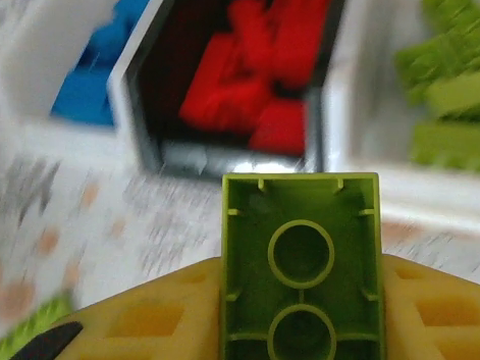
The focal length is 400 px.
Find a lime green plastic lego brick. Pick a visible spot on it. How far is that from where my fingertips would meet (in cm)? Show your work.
Where the fingertips would meet: pixel (300, 276), depth ~ 9.3 cm
Lime green plastic lego brick: pixel (303, 289), depth ~ 8.1 cm
Forward = object depth - fingertip depth = 8.1 - 9.3 = -1.2 cm
Right of the fingertips ~ 0.0 cm
Down from the fingertips ~ -0.2 cm
Total distance = sqrt(forward**2 + right**2 + down**2) = sqrt((-1.2)**2 + 0.0**2 + (-0.2)**2) = 1.2 cm
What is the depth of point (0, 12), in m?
0.46
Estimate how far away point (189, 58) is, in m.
0.27
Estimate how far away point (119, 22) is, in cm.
32.8
